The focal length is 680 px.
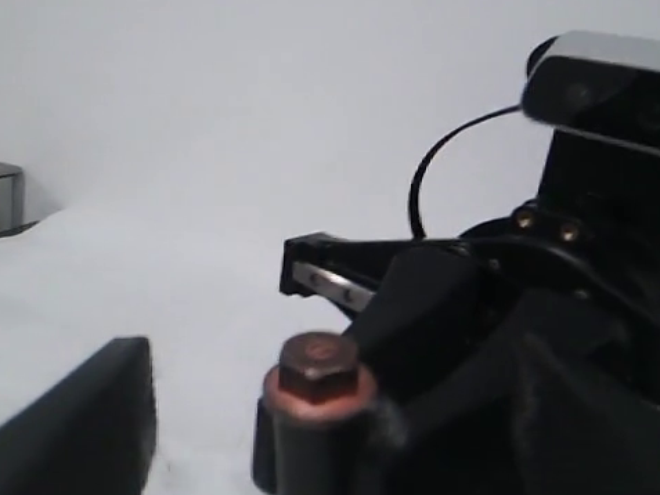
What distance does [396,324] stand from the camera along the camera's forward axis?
15.7 centimetres

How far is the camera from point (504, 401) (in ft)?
0.431

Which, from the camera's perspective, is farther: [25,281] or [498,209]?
[498,209]

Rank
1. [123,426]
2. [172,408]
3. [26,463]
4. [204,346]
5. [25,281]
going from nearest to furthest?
[26,463]
[123,426]
[172,408]
[204,346]
[25,281]

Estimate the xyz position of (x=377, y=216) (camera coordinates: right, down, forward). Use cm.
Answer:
(5.2, -3.5, 75.7)

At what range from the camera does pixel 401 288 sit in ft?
0.561

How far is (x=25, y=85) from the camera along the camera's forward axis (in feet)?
2.690

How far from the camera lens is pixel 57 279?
65.5 cm

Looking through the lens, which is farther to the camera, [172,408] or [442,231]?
[442,231]

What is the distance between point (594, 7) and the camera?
65.5cm

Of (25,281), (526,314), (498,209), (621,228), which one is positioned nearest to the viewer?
(526,314)

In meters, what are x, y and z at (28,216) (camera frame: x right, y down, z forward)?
(-0.383, -0.040, 0.870)

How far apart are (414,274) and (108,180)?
0.719 metres

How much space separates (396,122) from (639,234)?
0.550 metres

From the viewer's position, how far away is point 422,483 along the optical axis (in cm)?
12.3

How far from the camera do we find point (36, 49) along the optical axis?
80.3cm

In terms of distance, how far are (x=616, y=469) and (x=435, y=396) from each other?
0.049m

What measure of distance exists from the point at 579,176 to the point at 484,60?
1.724 feet

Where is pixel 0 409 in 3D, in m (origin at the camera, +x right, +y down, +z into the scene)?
(-0.207, 0.102, 0.441)

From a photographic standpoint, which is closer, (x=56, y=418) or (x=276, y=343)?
(x=56, y=418)

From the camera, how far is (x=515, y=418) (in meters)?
0.121

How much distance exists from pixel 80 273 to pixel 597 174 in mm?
581

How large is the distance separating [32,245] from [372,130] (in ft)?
1.266
